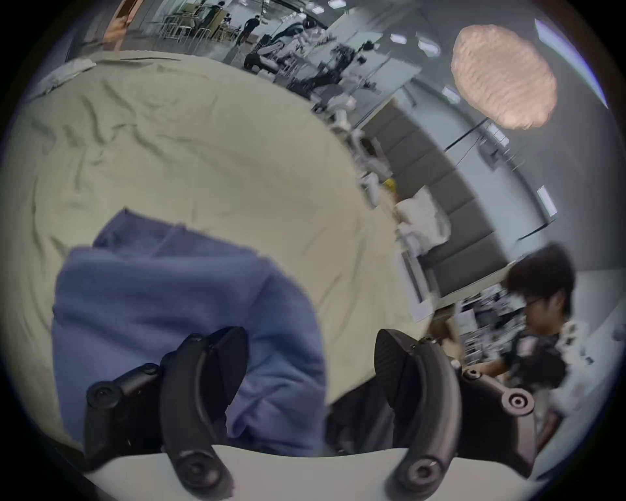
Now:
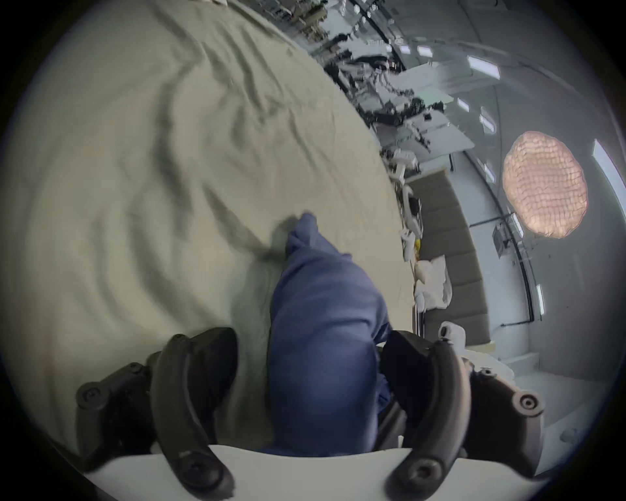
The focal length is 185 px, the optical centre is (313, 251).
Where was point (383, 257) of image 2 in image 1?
[317, 210]
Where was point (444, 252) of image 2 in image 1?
[425, 182]
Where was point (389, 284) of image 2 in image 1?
[336, 239]
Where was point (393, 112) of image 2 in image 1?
[327, 70]
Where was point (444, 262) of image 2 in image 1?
[428, 193]
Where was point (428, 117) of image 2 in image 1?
[363, 60]
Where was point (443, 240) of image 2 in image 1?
[419, 170]
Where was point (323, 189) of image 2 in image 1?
[176, 173]
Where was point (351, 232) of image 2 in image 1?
[231, 199]
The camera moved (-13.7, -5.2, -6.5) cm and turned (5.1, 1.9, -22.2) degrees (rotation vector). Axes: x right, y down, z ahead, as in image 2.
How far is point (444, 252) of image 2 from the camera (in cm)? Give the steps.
Same point in image 1: (425, 182)
Lens distortion: too large to triangulate
Depth ≈ 84.5 cm
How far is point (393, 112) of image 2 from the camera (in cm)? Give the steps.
Same point in image 1: (327, 70)
Lens distortion: too large to triangulate
Depth ≈ 200.9 cm
